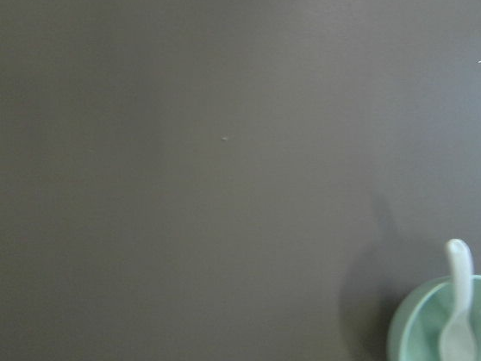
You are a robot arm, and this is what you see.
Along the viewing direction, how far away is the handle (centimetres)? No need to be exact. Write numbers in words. thirty-two centimetres
